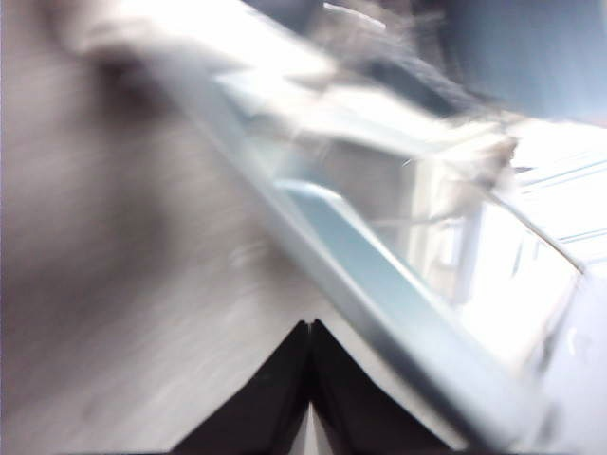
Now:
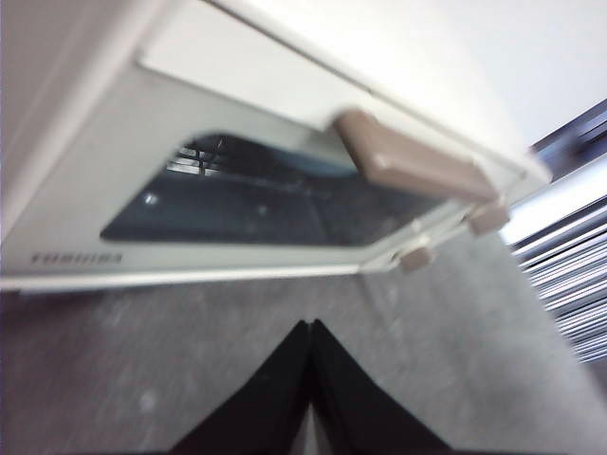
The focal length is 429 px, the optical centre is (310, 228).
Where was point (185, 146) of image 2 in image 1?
out of view
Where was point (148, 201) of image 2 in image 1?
out of view
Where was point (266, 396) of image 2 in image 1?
on the gripper
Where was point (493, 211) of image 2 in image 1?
out of view
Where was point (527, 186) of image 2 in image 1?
out of view
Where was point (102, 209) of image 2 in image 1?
out of view
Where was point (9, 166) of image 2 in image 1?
out of view
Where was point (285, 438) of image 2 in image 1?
on the gripper
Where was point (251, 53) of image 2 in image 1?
out of view
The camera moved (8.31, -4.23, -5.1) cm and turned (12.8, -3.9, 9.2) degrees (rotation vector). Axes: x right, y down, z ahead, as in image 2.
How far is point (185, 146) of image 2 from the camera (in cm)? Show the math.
Match in image 1: out of view, so can't triangulate
Estimated depth: about 15.3 cm
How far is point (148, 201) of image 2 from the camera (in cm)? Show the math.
Match in image 1: out of view, so can't triangulate
Estimated depth: about 17.7 cm
